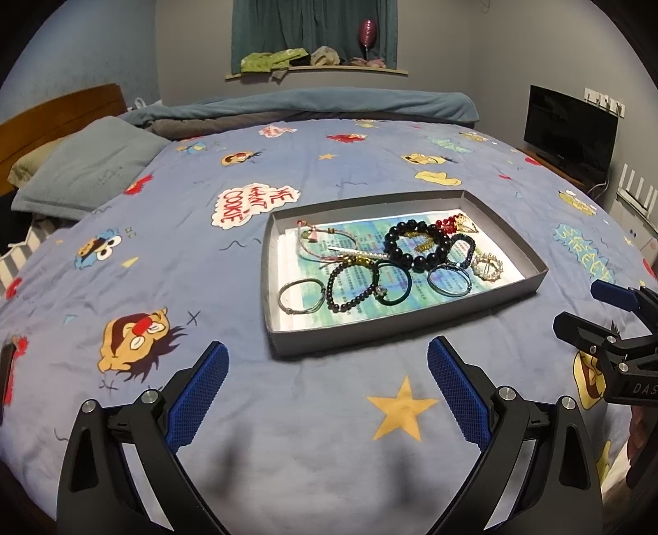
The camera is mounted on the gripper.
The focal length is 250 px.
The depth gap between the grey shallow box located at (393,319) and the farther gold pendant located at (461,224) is 0.135 m.
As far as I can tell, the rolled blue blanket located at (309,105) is 0.973 m from the camera.
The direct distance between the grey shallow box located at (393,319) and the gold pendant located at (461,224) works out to 0.219 m.
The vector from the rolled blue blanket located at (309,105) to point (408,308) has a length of 1.098 m.
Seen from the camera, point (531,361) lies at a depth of 0.164 m.
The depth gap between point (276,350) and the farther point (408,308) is 0.035 m.
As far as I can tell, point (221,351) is 0.103 m from the camera.
